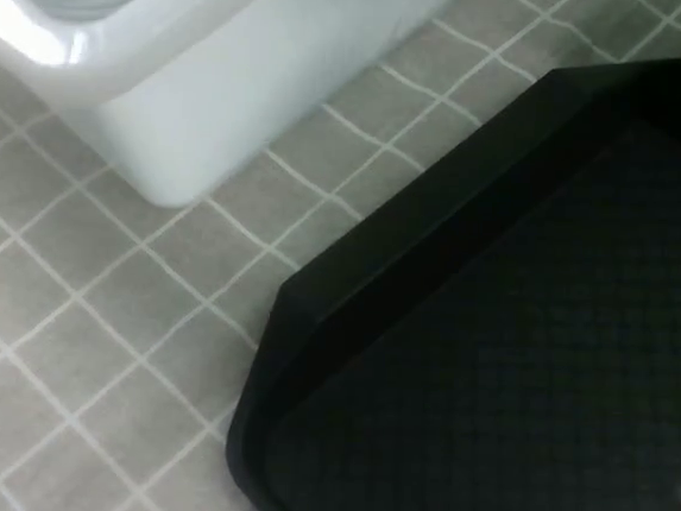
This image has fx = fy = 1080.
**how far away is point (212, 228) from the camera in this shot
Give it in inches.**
Maybe 20.1 inches.

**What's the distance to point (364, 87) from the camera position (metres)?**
I'd estimate 0.548 metres.

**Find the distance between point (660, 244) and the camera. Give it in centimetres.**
It's about 48.6 centimetres away.

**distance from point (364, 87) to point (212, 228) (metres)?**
Approximately 0.110 metres.

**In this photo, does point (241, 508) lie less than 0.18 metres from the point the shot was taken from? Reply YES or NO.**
NO

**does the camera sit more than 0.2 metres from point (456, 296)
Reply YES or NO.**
YES

